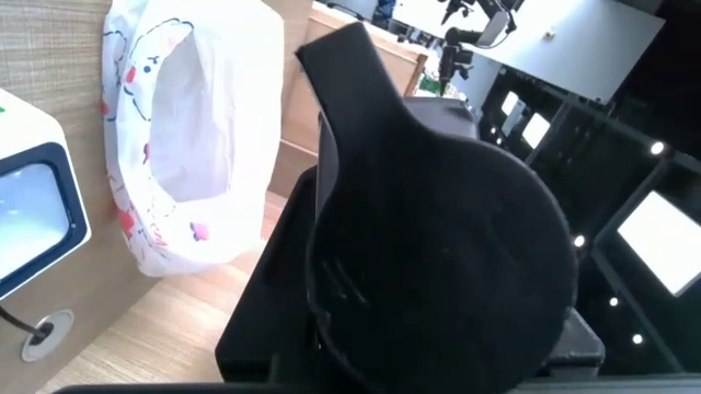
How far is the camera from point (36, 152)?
8.94 inches

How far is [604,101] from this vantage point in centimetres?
403.1

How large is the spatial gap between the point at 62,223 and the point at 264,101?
0.264 metres

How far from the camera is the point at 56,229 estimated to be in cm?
25.7

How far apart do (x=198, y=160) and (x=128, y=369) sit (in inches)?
11.35

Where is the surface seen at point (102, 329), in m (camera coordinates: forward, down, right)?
(0.472, 0.181, -0.329)

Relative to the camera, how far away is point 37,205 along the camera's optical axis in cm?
23.9

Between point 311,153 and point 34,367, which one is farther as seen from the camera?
point 311,153

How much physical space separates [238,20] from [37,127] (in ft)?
0.716

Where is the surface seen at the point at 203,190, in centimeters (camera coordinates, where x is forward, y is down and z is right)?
(53.6, -0.6, -21.9)

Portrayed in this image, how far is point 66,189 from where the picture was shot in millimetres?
256

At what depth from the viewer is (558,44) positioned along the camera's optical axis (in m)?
3.863

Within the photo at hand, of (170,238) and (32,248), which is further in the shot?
(170,238)

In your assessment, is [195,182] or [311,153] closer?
[195,182]

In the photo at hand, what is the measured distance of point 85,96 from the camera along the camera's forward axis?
1.022ft

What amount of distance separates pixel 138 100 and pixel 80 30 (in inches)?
2.51

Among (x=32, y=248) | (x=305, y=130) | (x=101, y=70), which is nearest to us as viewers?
(x=32, y=248)

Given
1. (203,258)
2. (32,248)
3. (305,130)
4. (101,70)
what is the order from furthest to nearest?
(305,130) > (203,258) > (101,70) > (32,248)

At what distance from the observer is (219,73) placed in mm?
447

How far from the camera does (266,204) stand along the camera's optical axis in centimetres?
84.3

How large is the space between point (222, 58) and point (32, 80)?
0.650ft

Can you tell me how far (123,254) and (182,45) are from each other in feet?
0.895

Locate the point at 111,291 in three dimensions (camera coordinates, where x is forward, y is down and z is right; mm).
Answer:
(463, 127, -311)
